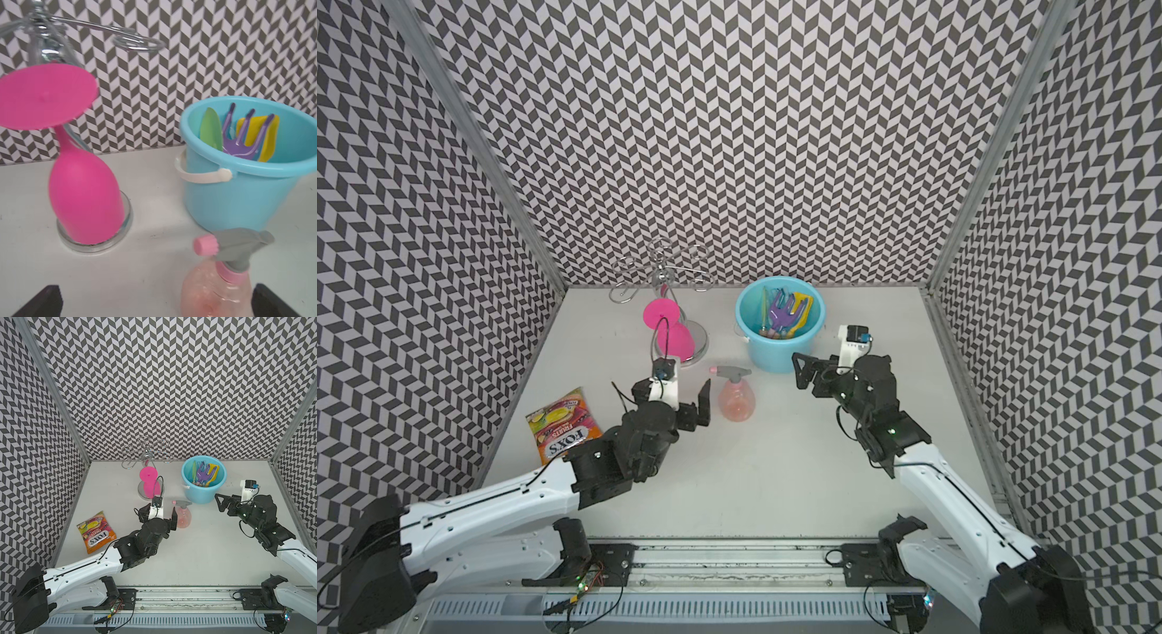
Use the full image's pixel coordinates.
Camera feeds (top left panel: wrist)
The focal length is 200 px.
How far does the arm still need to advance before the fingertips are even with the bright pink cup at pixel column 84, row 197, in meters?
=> approximately 0.109 meters
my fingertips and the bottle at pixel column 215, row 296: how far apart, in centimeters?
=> approximately 15.3 centimeters
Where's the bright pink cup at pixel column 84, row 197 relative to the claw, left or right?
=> left
